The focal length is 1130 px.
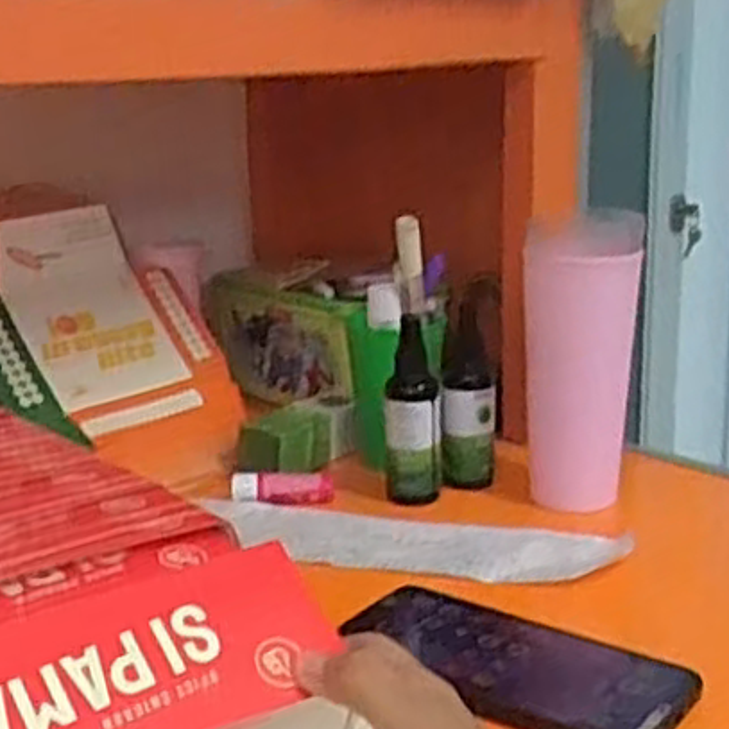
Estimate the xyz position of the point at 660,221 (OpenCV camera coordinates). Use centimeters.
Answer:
(44.9, -21.7, 171.5)

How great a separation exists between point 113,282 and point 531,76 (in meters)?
0.344

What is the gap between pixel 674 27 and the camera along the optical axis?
162.3cm

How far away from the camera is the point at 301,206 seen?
1.099 metres

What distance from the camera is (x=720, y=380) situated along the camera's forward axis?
198.6 centimetres

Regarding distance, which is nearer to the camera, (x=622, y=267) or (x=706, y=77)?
(x=622, y=267)

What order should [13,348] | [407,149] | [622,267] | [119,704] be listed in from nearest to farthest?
[119,704] < [622,267] < [13,348] < [407,149]

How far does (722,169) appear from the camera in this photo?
1905 millimetres

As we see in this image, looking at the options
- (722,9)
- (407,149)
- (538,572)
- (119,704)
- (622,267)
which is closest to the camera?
(119,704)

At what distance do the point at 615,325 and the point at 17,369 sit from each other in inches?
16.01

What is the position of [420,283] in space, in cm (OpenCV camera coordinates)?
(3.8, -5.4, 76.8)

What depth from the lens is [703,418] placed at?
200.0 centimetres

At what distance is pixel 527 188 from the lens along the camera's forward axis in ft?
2.657

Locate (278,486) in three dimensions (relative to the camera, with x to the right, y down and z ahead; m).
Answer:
(-0.058, 0.082, 0.760)

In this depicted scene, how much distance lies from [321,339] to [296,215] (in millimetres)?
229

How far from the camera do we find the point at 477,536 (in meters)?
0.686

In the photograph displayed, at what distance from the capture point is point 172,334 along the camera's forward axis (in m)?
0.868

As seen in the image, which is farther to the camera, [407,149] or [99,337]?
[407,149]

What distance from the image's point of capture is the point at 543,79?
2.567ft

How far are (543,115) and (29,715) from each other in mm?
588

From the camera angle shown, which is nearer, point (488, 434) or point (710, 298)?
point (488, 434)

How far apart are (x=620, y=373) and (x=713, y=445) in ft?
4.527

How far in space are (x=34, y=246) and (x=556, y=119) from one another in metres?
0.384
